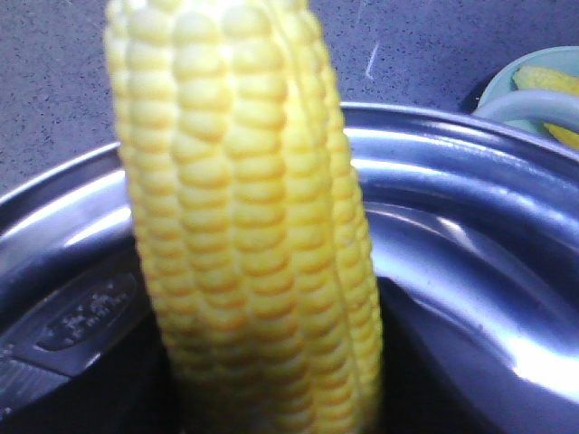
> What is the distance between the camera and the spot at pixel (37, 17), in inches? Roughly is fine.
12
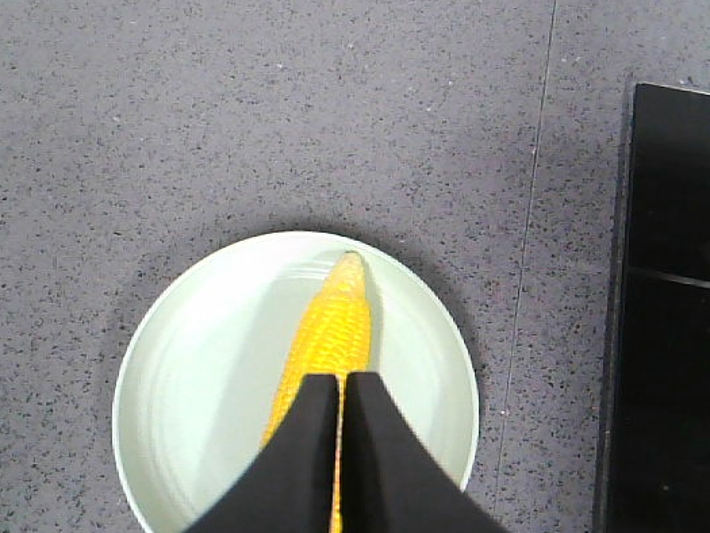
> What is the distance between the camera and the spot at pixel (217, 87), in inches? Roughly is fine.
18
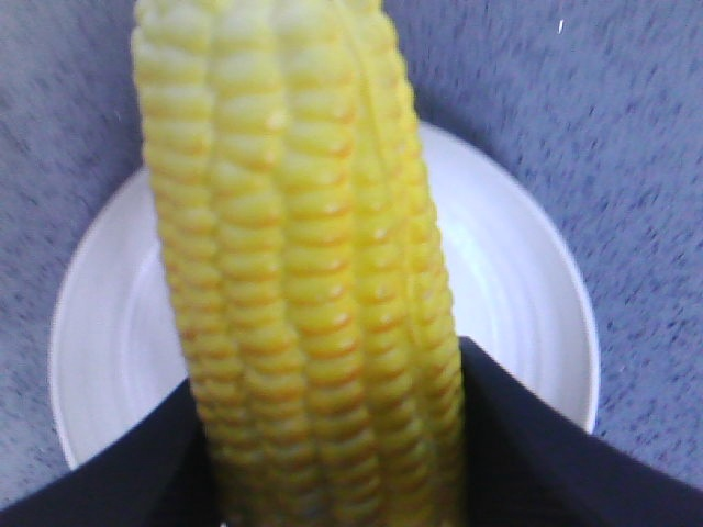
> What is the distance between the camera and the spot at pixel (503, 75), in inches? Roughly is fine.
8
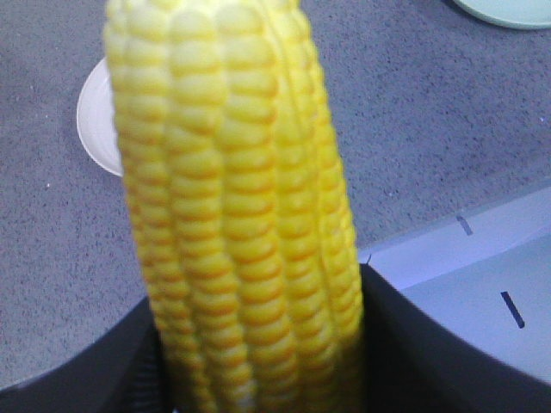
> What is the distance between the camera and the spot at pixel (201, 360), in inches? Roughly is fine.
3
